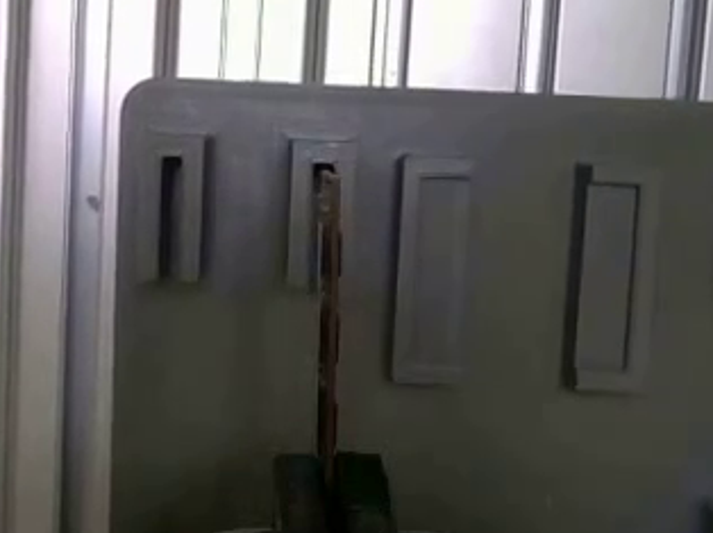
distance from camera to pixel [689, 205] (m) = 0.244
point-to-point distance pixel [589, 529]–pixel [55, 112] (m) = 0.183
range pixel [596, 284] to the grey holder plate at [500, 432] (m) = 0.047
sensor-to-pixel [250, 221] distance (m) = 0.232
the grey holder plate at [500, 432] depth (from camera) (m) = 0.248
depth to pixel [589, 529] (m) = 0.255
